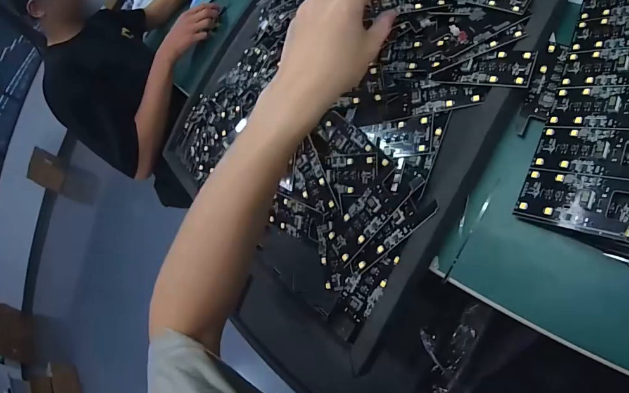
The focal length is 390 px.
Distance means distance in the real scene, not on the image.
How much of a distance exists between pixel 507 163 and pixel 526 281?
103 mm

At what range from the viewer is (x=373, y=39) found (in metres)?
0.296

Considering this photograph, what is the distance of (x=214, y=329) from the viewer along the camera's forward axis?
0.954ft

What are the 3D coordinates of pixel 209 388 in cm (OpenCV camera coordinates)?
(-8.0, 12.8, 23.8)

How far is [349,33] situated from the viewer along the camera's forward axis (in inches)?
10.86

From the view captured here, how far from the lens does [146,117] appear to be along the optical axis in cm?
77.5

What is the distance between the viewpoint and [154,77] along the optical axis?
77.7 centimetres

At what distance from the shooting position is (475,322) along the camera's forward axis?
50.3cm

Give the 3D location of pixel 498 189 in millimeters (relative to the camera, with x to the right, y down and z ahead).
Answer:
(152, -4, 299)

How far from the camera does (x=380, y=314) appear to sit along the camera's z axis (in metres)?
0.323

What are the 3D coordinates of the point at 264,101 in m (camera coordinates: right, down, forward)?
(-0.040, -0.070, 0.292)

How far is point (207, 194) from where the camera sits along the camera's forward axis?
0.295m

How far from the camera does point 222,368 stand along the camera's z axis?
10.17 inches

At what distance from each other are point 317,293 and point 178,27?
2.145ft
